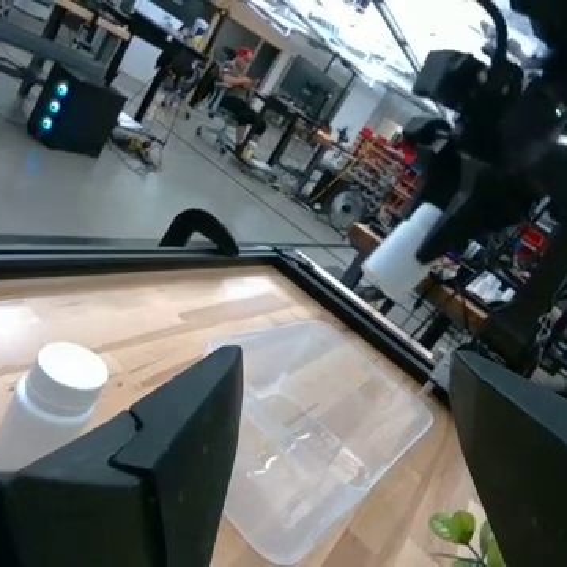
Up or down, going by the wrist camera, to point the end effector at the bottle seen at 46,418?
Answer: down
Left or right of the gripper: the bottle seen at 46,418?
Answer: left
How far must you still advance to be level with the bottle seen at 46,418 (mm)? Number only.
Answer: 116
